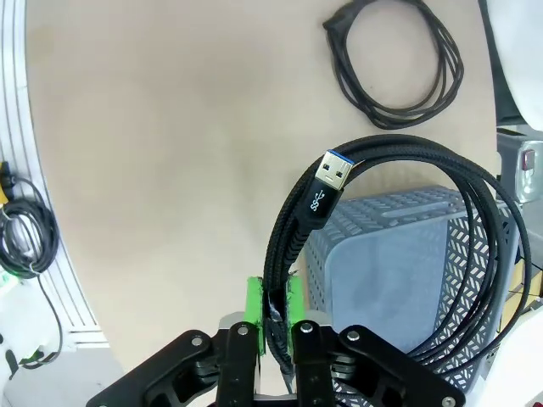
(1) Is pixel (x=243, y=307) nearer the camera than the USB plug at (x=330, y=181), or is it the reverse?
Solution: USB plug at (x=330, y=181)
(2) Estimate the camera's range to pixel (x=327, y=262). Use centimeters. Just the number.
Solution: 22.6
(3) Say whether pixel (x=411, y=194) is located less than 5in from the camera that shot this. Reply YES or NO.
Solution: NO
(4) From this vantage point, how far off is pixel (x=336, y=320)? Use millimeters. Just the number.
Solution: 390
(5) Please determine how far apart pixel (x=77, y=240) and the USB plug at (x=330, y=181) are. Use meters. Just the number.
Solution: 0.331
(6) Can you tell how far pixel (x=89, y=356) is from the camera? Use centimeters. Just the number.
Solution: 53.5
